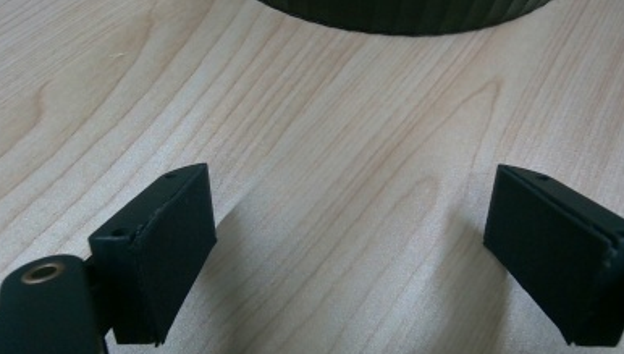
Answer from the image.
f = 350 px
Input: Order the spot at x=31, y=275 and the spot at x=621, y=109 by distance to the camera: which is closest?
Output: The spot at x=31, y=275.
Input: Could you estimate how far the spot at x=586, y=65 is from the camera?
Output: Roughly 13.2 centimeters.
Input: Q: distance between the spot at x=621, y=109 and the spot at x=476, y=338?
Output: Roughly 10.1 centimeters.
